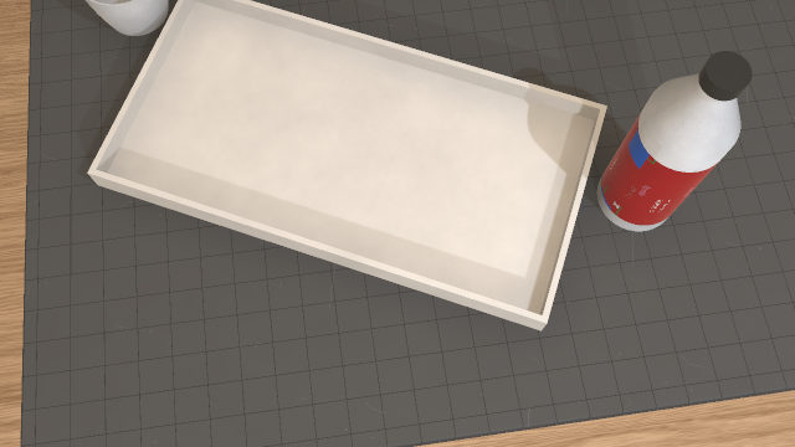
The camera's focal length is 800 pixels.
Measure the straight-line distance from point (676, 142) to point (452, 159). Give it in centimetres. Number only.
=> 21
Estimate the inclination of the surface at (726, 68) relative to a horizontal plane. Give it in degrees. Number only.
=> 0
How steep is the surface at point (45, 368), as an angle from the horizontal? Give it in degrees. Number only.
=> 0
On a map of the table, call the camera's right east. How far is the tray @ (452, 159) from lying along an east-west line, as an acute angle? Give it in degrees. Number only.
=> 19
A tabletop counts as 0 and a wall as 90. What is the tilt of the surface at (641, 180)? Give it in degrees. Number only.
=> 90
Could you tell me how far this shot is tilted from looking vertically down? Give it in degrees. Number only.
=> 21
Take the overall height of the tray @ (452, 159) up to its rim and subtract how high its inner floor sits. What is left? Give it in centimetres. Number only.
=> 2
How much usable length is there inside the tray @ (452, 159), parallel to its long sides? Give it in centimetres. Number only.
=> 40
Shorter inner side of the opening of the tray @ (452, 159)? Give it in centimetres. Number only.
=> 20
